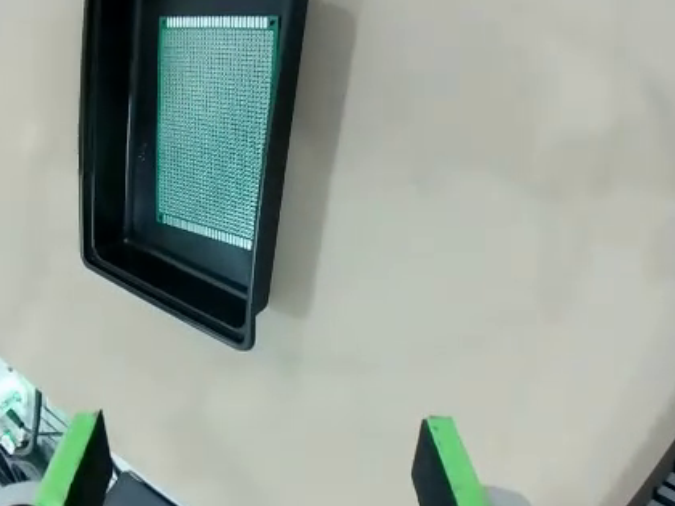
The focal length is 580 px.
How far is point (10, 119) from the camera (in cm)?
41.6
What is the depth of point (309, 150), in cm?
26.7
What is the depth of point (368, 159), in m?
0.25
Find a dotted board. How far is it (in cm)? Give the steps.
Position in the image: (216, 127)
Endpoints: (209, 238), (219, 17)
Size in pixels = √((219 − 209)² + (238 − 17)²) = 221 px
Physical size ≈ 11.9 cm
Depth = focal length × physical size ÷ size in pixels = 580 × 11.9 ÷ 221 = 31.2 cm
